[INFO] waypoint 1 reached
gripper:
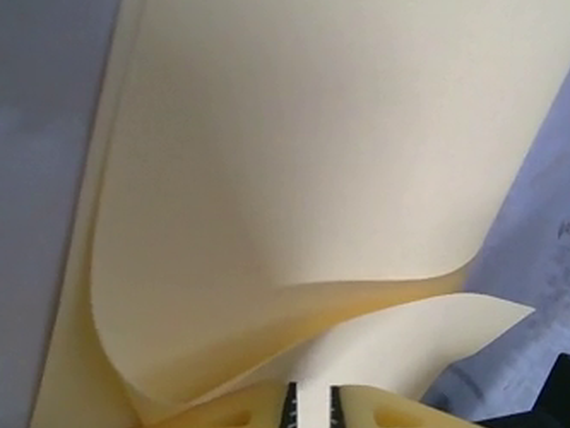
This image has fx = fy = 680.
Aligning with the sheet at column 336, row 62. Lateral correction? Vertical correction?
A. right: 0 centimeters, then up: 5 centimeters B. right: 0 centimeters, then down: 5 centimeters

A. right: 0 centimeters, then up: 5 centimeters

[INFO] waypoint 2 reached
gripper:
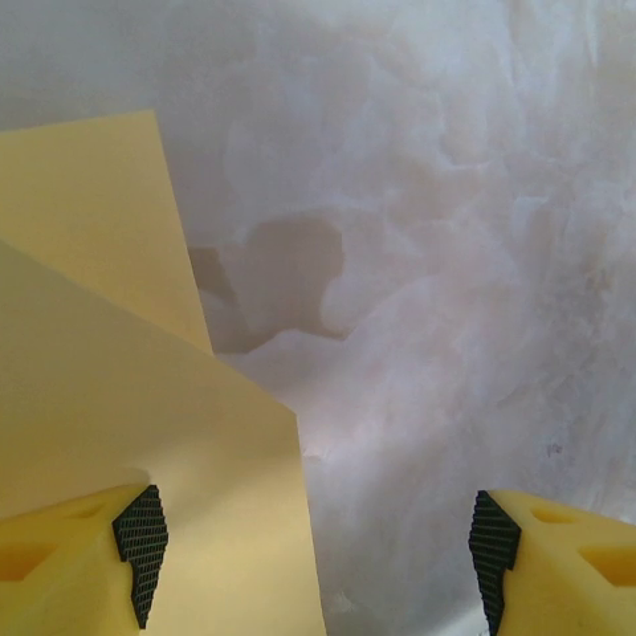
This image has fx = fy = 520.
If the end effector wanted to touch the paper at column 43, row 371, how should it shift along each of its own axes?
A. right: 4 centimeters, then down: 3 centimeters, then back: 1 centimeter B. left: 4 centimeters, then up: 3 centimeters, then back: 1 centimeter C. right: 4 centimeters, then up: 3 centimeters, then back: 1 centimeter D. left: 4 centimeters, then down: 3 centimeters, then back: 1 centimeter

B. left: 4 centimeters, then up: 3 centimeters, then back: 1 centimeter

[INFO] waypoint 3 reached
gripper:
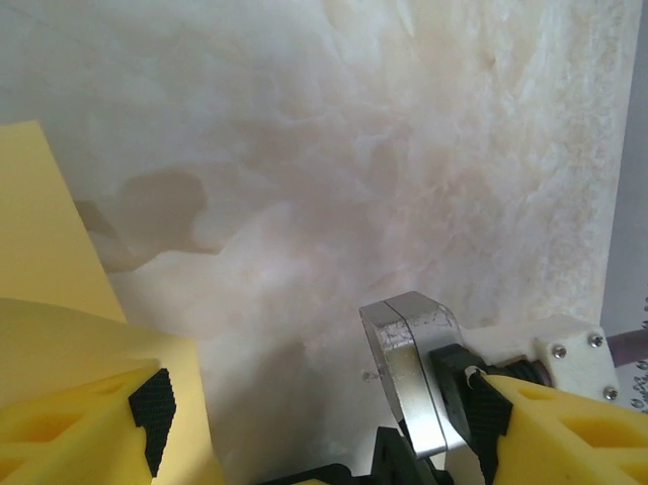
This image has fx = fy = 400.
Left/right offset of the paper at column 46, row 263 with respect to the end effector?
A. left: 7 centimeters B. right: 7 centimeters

A. left: 7 centimeters

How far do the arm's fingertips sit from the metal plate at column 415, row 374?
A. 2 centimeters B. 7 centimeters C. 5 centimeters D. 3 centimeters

D. 3 centimeters

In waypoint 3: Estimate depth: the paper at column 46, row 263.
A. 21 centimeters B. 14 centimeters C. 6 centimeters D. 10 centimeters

D. 10 centimeters

